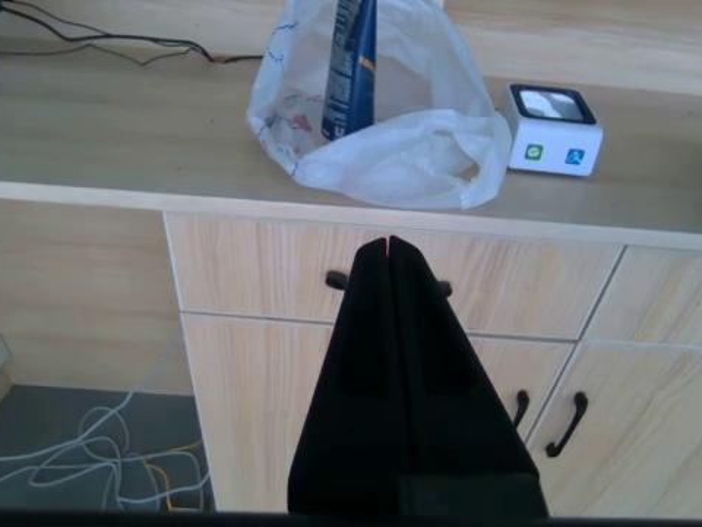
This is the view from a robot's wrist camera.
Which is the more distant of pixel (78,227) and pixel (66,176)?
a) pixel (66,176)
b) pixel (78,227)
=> b
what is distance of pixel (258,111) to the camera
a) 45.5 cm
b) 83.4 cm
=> a
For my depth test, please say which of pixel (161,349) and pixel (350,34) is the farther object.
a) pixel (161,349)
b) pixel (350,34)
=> a
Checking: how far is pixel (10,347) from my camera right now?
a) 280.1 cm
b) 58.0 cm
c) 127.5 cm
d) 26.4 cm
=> c
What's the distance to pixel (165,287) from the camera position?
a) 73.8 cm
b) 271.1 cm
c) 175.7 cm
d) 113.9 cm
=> d
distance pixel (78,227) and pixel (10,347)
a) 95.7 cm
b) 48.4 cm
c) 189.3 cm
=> b
